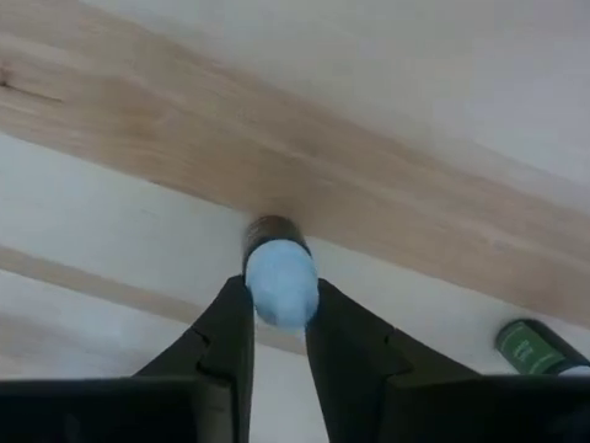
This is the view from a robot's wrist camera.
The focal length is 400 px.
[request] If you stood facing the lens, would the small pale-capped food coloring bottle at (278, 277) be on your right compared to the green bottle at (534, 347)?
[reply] yes
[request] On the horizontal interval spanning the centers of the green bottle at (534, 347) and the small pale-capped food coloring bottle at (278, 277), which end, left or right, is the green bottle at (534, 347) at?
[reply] right
